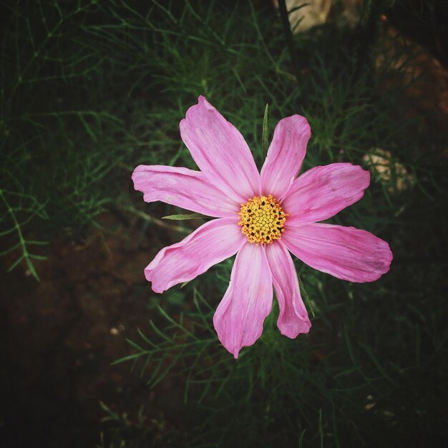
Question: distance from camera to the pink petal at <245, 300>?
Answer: Approximately 6.2 inches.

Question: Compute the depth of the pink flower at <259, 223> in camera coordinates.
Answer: Approximately 6.4 inches.

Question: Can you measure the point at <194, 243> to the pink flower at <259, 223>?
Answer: Approximately 0.8 inches.

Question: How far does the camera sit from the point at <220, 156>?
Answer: Approximately 6.2 inches.

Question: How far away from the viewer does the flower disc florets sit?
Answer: Approximately 6.4 inches.

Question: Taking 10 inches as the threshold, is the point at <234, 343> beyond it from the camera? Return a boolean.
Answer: False

